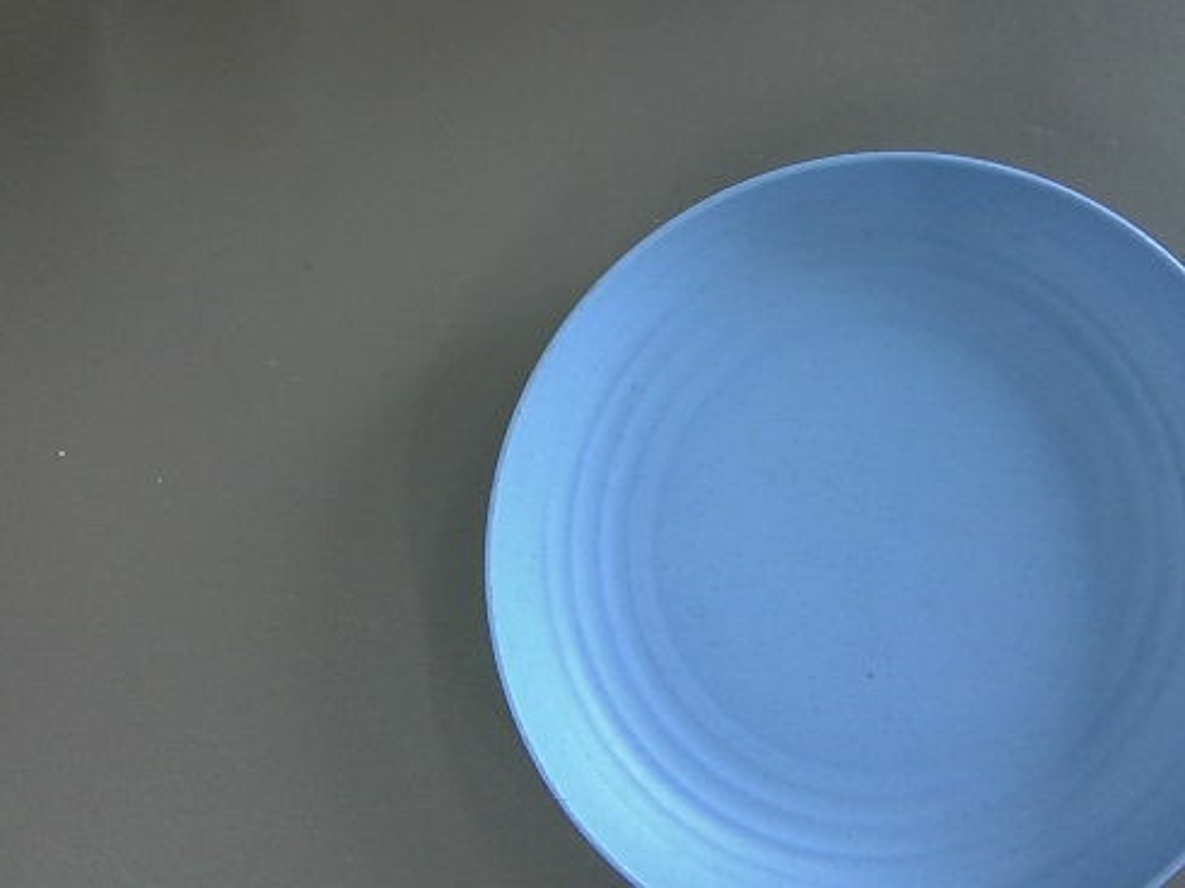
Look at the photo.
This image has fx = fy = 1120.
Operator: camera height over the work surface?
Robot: About 334 mm.
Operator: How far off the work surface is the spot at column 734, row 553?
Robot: About 0 mm.
